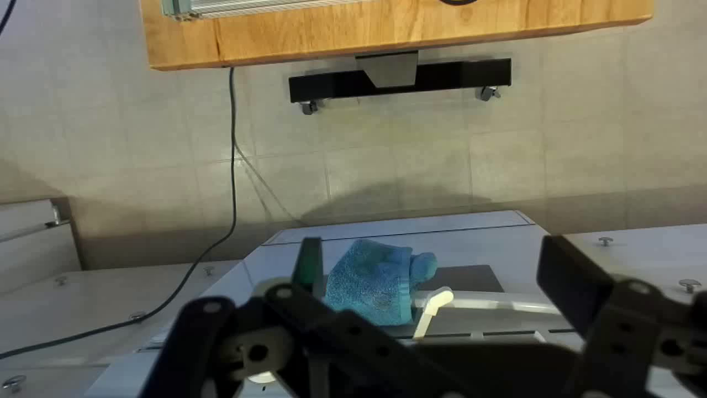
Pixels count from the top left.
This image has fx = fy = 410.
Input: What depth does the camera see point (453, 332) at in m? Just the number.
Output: 0.516
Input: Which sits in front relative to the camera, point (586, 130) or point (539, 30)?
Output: point (539, 30)
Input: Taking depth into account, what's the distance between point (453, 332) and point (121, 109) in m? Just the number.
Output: 1.366
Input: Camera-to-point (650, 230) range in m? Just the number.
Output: 1.030
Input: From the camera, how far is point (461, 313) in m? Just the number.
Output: 0.541
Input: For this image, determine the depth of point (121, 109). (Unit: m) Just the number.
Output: 1.394
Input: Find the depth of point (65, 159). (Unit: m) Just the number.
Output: 1.461
